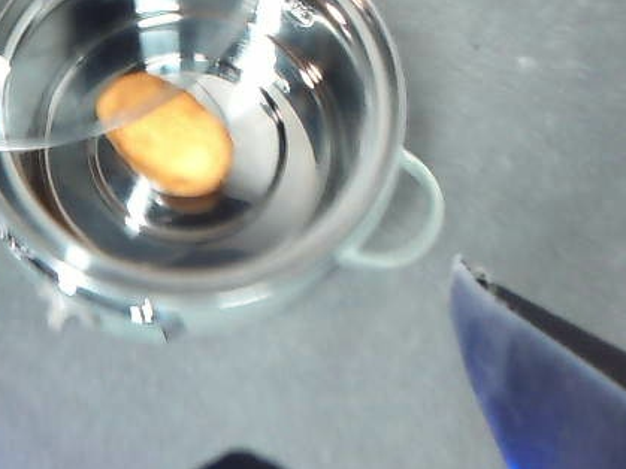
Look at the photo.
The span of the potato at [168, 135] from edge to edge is 0.056m.
